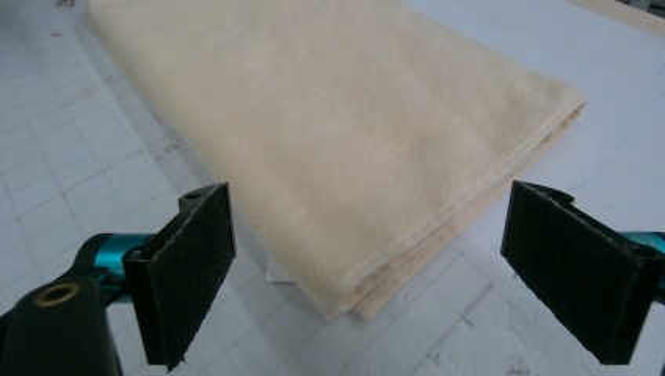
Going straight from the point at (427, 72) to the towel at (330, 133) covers three inches.
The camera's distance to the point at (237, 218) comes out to seven inches.
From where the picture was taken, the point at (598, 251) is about three inches away.
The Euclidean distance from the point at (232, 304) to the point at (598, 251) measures six inches.
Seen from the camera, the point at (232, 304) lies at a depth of six inches.
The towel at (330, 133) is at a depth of seven inches.
